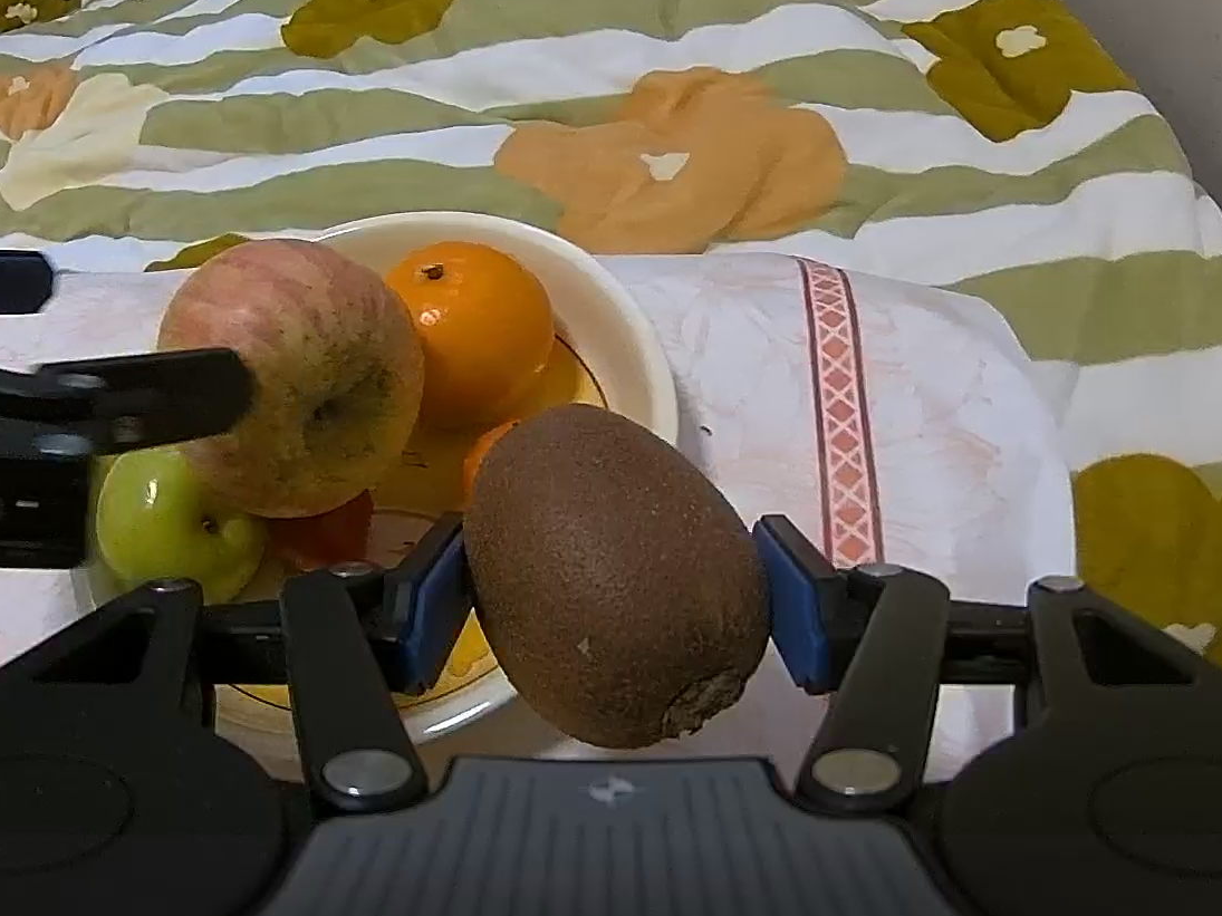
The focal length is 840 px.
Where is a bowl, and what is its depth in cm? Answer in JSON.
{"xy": [605, 359], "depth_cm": 26.7}
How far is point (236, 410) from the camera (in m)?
0.161
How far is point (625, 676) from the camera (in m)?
0.110
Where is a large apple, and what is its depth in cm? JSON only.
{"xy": [326, 339], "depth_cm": 18.4}
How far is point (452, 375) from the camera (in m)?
0.245
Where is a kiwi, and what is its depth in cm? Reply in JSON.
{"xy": [617, 576], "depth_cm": 11.3}
